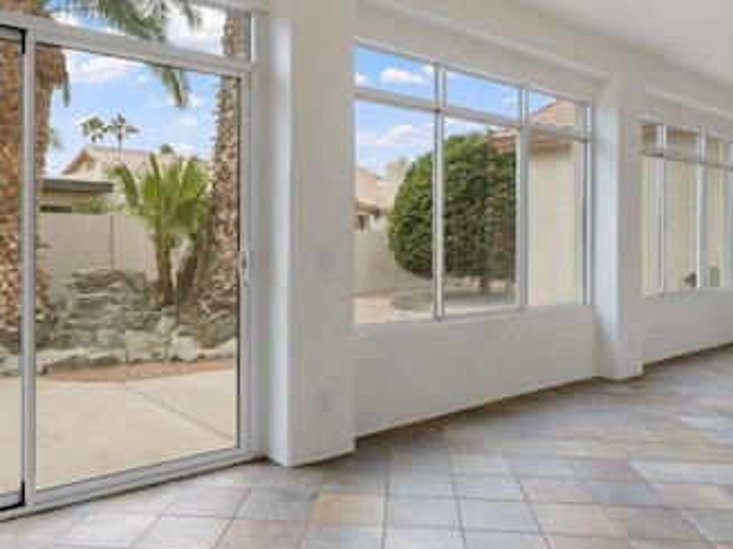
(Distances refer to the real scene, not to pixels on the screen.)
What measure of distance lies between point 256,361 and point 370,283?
947 mm

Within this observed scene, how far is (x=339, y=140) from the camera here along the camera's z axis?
11.4 feet

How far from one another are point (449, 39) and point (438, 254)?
1484mm

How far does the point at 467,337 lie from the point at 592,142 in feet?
7.27

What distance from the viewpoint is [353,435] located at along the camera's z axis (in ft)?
12.0

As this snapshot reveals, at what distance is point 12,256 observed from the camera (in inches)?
106

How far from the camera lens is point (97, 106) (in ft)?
9.46

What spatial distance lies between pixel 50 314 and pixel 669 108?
5997 millimetres

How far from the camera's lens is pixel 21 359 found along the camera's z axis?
108 inches

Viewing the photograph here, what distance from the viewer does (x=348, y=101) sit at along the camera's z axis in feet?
11.4

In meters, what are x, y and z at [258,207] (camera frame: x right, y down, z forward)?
(-0.60, -0.38, 3.38)

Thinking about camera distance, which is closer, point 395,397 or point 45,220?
point 45,220

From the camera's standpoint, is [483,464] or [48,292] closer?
[48,292]

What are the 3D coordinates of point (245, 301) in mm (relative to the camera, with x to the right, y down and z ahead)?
(-672, 140, 3391)

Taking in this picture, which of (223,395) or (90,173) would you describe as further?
(223,395)

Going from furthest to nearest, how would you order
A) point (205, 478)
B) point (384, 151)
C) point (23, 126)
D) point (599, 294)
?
point (599, 294), point (384, 151), point (205, 478), point (23, 126)

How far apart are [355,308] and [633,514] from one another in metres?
1.77

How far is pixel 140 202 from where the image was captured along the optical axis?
10.1 feet

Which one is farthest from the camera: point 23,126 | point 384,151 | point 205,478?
point 384,151

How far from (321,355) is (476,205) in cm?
185

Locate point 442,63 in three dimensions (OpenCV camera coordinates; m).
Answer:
(0.52, -1.46, 4.24)

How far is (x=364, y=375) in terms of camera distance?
3897 millimetres

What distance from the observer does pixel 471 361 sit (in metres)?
4.54
